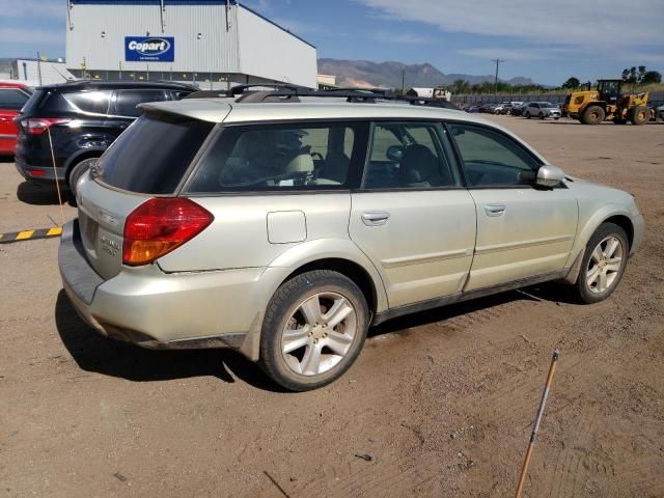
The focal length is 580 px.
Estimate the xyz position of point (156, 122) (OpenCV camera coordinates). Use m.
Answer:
(-1.06, -0.76, 3.46)

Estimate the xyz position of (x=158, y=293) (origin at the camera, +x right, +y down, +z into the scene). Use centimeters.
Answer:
(-86, 22, 286)

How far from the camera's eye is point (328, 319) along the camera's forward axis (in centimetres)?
343

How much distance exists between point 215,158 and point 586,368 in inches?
109

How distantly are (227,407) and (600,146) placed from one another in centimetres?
2049

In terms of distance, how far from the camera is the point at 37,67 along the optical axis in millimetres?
38844

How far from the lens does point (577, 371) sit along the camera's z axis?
3.81 m

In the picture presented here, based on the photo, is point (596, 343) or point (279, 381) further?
point (596, 343)

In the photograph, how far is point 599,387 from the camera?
3.61 metres

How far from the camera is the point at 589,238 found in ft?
15.5

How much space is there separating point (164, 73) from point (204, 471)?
156ft

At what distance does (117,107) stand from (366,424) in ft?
21.6

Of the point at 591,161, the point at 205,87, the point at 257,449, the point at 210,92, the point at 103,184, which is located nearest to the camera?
the point at 257,449

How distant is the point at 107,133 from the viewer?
795cm

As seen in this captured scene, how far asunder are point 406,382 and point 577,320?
1.88m

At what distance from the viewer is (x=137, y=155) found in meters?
3.36

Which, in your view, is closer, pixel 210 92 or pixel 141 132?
pixel 141 132

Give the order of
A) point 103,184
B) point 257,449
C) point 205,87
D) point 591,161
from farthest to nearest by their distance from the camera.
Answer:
point 205,87 → point 591,161 → point 103,184 → point 257,449

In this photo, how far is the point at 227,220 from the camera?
2.96 metres

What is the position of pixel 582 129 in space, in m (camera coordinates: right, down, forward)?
(14.06, -6.73, 32.31)

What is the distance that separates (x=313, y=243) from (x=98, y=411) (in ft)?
4.99

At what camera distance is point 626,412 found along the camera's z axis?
333 centimetres
